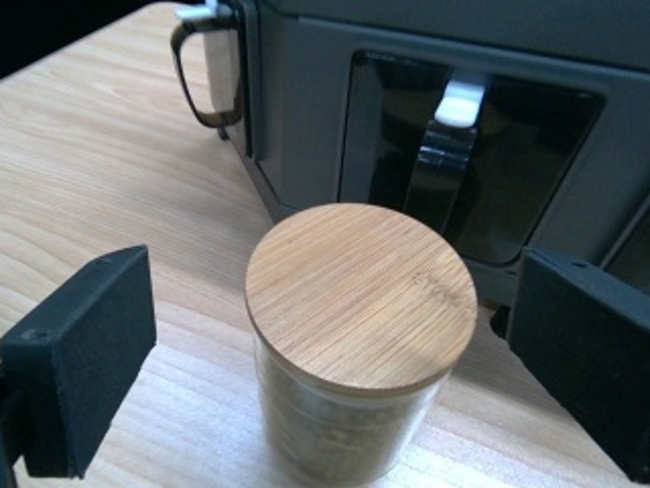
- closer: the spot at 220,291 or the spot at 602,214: The spot at 602,214.
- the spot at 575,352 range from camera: 7.8 cm.
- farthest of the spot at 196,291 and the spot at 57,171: The spot at 57,171.
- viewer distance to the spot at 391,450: 15.2 cm.
